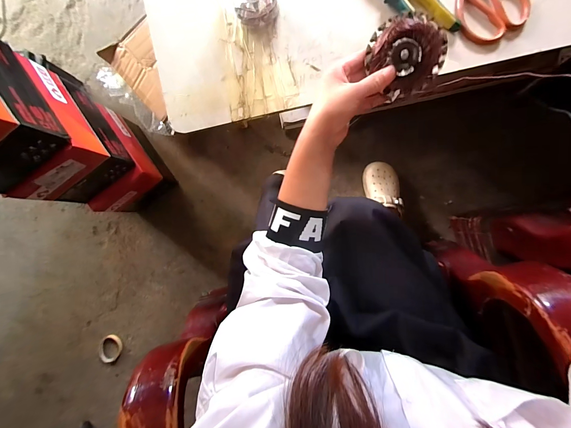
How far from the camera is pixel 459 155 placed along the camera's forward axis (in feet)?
2.839

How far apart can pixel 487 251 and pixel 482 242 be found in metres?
0.024

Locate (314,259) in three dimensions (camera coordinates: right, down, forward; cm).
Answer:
(3.9, 6.0, 37.1)

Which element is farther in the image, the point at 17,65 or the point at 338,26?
the point at 17,65

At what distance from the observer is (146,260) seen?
0.999 meters

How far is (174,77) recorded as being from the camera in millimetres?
489

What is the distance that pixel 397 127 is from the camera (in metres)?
0.869

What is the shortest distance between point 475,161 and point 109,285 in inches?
51.54

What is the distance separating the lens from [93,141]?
2.046ft

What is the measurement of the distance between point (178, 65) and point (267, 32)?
164 millimetres

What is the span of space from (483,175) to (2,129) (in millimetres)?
1158

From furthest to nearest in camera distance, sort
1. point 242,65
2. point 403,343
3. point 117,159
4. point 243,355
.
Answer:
1. point 117,159
2. point 242,65
3. point 403,343
4. point 243,355

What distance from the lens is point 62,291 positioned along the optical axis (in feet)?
3.386

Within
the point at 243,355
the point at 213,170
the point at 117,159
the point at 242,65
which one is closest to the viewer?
the point at 243,355

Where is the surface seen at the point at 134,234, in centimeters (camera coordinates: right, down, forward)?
(-53.3, 7.3, 98.6)

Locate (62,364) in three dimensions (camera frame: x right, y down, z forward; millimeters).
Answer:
(-886, 599, 1108)

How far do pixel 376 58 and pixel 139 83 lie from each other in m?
0.742

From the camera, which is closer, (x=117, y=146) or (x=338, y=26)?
(x=338, y=26)

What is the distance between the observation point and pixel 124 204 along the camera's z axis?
84.2 cm

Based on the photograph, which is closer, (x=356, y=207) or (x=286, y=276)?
(x=286, y=276)

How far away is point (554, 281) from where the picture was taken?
1.326 ft

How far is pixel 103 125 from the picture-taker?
0.731m

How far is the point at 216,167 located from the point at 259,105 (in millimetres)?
509
